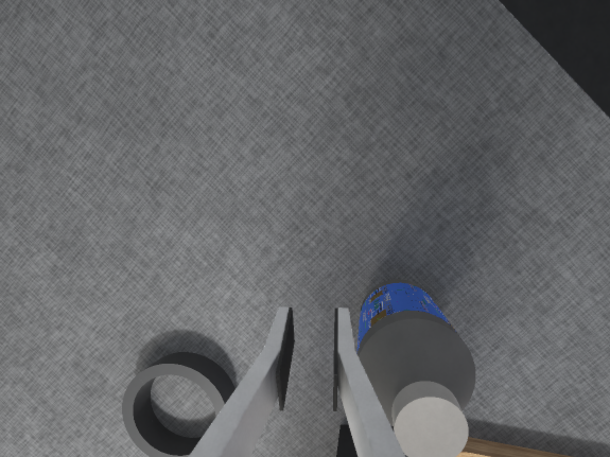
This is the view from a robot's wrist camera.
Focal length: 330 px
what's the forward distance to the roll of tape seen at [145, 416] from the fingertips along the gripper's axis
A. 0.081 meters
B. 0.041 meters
A. 0.081 meters
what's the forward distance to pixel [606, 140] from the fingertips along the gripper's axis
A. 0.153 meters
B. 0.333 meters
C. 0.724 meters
A. 0.153 meters
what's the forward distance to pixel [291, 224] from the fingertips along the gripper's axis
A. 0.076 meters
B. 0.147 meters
B. 0.147 meters
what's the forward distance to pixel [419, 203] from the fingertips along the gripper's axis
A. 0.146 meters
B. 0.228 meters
A. 0.146 meters
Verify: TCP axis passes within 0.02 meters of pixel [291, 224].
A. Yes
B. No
B. No
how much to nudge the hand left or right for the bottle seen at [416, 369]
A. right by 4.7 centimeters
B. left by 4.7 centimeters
A. right by 4.7 centimeters
